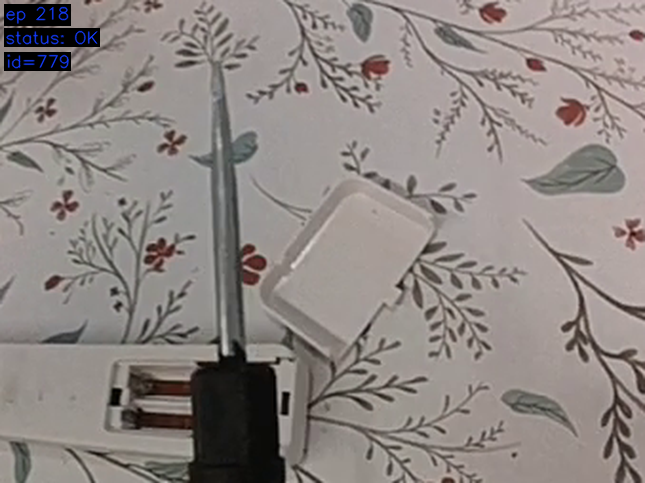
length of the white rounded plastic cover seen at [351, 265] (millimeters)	57
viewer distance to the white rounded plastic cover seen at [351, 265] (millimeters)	211
